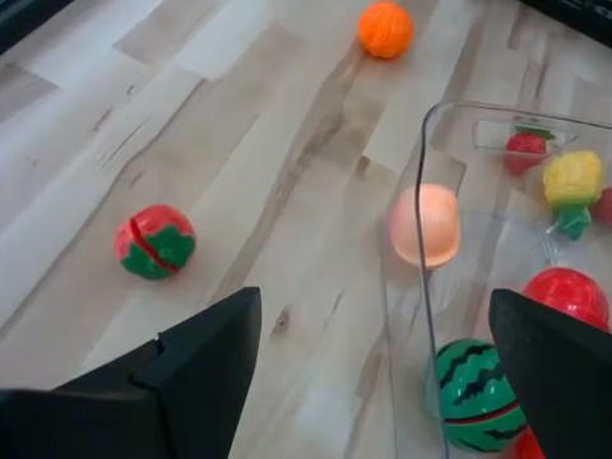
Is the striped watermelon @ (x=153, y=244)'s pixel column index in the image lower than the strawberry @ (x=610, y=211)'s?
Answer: Yes.
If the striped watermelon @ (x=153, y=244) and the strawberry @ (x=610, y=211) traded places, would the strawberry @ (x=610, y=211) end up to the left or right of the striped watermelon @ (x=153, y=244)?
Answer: Left.
